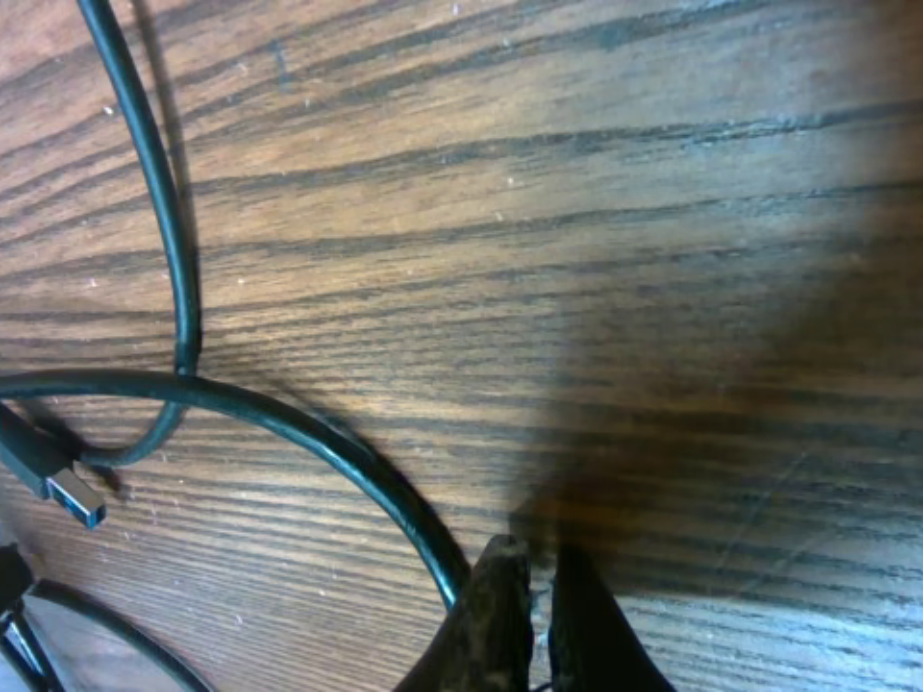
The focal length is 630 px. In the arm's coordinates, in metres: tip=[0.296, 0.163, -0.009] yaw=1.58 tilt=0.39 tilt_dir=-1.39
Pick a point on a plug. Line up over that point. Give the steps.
Plug: pixel (14, 441)
Where the gripper would land: (556, 558)
Offset right in the picture: about -0.137 m
Offset up in the picture: about -0.016 m (measured parallel to the ground, though from here the point appears above the landing spot)
Picture right, in the arm's axes = (cos(yaw), sin(yaw)) = (cos(1.58), sin(1.58)) = (-0.009, 1.000)
Picture up, in the arm's axes = (-sin(yaw), cos(yaw)) = (-1.000, -0.009)
Move = offset right * picture right + offset up * picture up = -0.137 * (-0.009, 1.000) + (-0.016) * (-1.000, -0.009) = (0.017, -0.137) m
New position = tip + move = (0.296, 0.163) + (0.017, -0.137) = (0.313, 0.026) m
Distance to move = sqrt(0.017^2 + (-0.137)^2) = 0.138 m
Lined up already (within 0.02 m)? 0.138 >= 0.02, so no
